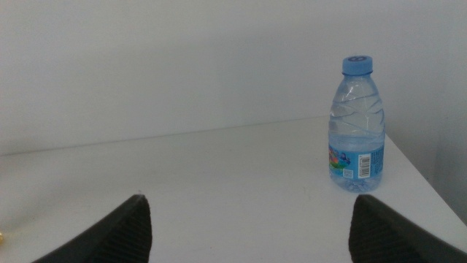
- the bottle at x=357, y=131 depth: 15.0 in
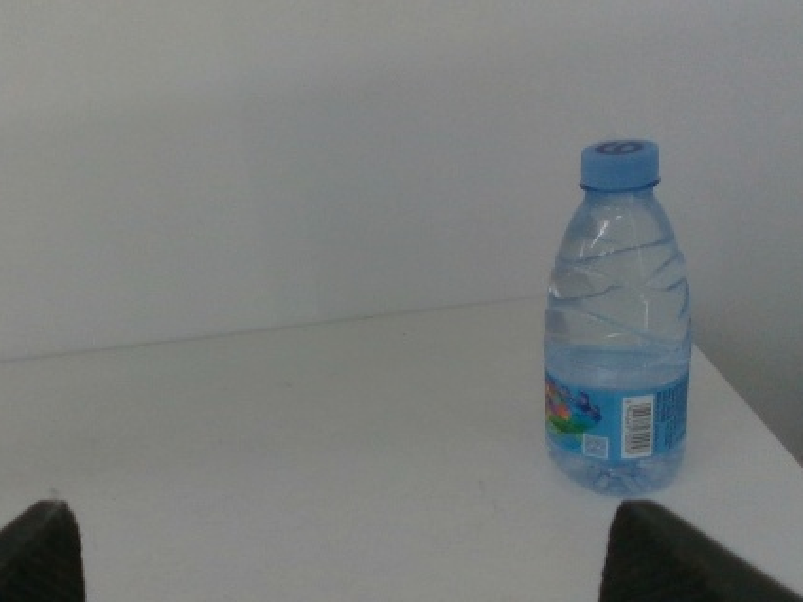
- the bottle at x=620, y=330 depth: 14.9 in
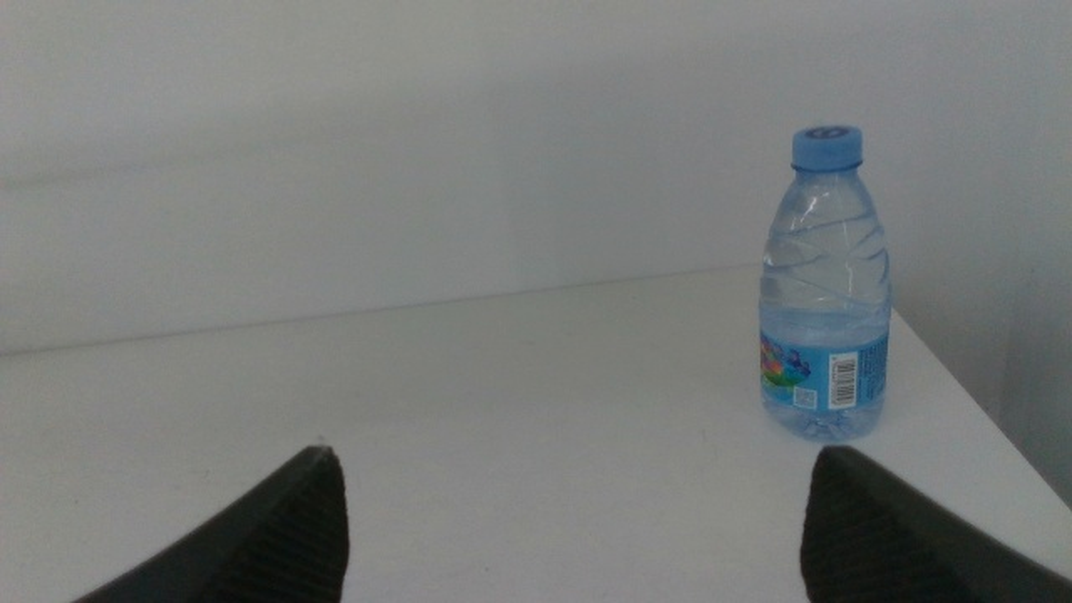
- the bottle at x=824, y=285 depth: 14.9 in
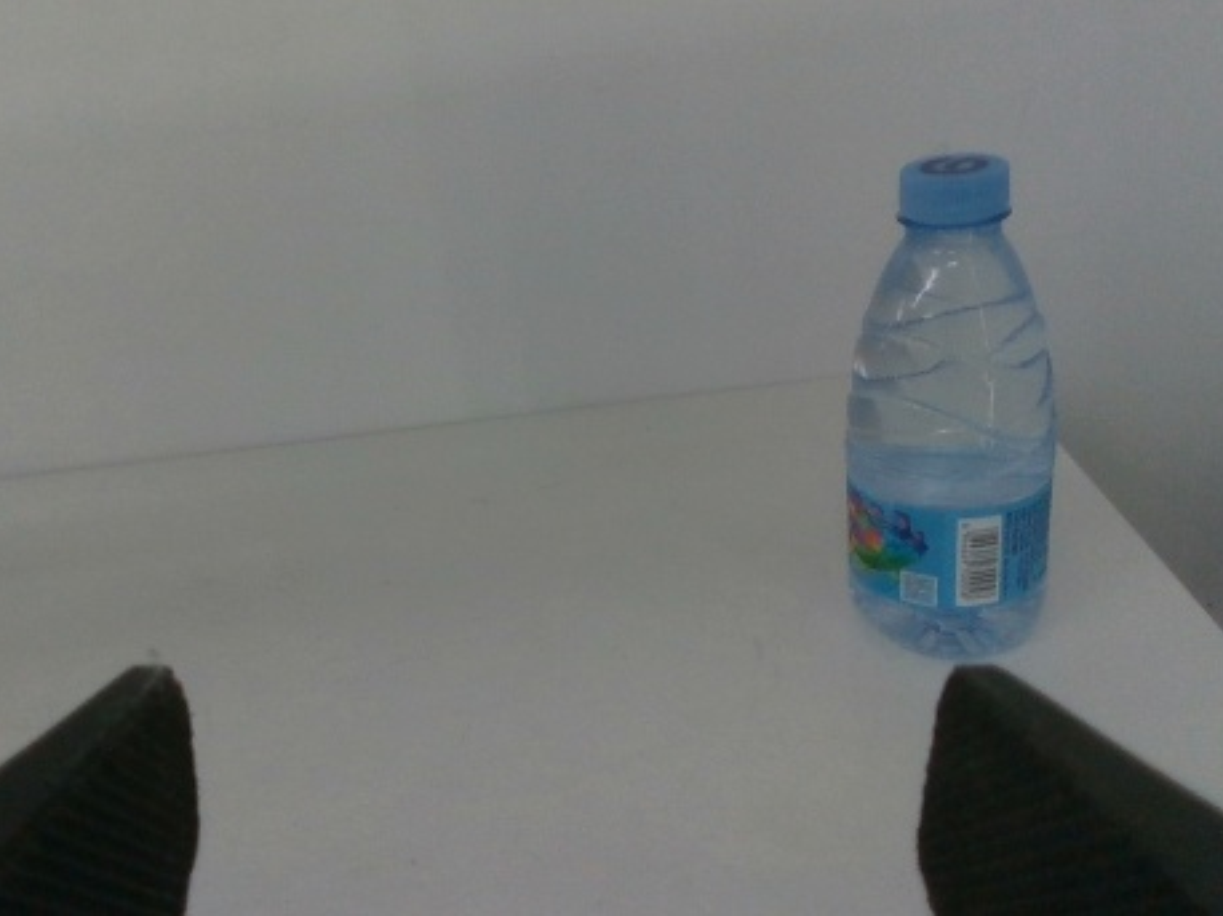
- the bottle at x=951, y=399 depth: 14.8 in
